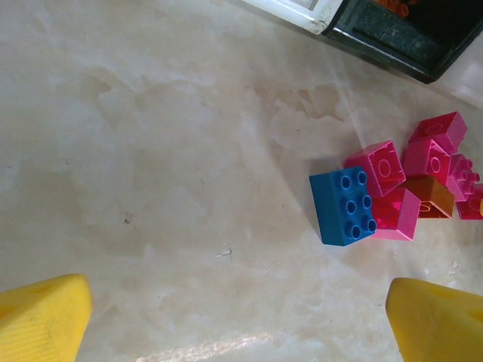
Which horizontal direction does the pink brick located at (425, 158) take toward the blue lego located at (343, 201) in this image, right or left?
left

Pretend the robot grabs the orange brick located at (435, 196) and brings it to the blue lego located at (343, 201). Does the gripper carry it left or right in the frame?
left

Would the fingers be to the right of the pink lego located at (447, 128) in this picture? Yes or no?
no

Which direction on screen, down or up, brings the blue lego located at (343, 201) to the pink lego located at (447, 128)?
up

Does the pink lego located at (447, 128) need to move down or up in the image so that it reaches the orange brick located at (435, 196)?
down

